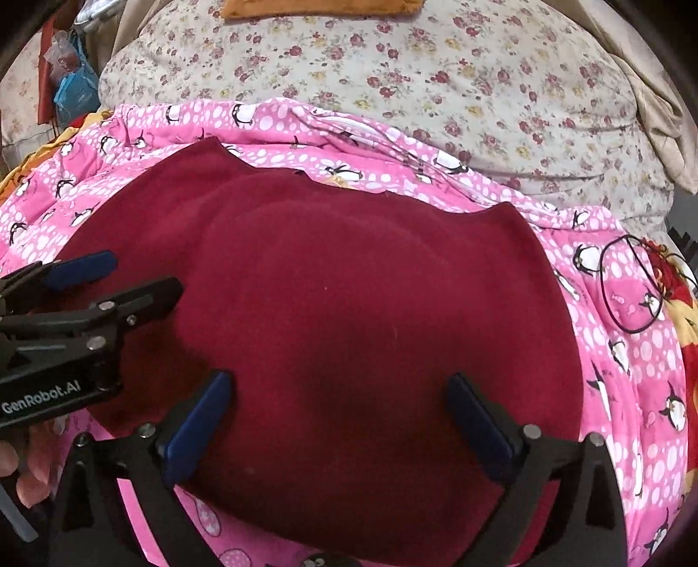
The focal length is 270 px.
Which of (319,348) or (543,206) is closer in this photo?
(319,348)

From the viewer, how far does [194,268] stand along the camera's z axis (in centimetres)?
13.8

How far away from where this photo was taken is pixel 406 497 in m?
0.083

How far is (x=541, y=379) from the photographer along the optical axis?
11.0cm

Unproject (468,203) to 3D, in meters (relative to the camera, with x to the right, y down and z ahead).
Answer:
(0.179, -0.130, 0.322)

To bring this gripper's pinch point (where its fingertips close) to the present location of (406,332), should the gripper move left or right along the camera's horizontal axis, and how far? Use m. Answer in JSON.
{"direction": "right", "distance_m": 0.030}

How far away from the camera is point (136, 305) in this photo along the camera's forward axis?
0.099 m

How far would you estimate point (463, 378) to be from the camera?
0.318 ft

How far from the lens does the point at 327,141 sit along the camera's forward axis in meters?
0.343

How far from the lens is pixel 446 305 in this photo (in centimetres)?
12.8

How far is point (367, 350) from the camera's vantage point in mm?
115

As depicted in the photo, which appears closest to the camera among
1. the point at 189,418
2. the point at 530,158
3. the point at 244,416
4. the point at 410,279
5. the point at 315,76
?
the point at 189,418

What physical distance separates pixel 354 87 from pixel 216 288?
1.268ft

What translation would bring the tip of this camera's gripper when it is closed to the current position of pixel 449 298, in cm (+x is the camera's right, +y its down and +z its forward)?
(5.6, -3.6, 0.1)

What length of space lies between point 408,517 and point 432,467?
2.4cm

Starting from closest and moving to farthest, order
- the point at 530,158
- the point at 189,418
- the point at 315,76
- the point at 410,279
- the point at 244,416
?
the point at 189,418 < the point at 244,416 < the point at 410,279 < the point at 530,158 < the point at 315,76

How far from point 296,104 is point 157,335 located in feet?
1.206

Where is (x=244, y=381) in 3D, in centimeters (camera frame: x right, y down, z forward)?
(-4.1, 3.6, 10.8)

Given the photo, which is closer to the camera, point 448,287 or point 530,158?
point 448,287

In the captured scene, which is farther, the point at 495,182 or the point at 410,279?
the point at 495,182

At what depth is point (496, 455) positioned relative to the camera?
0.209 ft

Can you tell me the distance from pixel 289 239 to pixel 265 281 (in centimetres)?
2.8

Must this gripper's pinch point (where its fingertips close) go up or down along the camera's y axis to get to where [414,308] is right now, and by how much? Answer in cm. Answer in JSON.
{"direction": "up", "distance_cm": 3.1}

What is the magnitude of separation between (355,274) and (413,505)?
110 millimetres

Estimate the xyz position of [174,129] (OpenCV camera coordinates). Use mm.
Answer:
(-317, -326, 369)

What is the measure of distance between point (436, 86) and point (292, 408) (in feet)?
1.529

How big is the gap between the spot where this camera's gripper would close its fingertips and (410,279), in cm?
5.8
